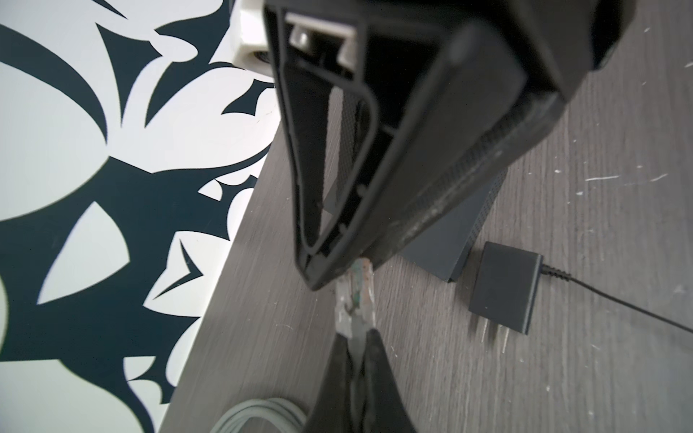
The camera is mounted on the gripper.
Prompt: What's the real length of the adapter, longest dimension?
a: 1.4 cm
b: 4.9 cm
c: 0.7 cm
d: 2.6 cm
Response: b: 4.9 cm

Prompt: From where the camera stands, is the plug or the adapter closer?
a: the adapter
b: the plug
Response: b: the plug

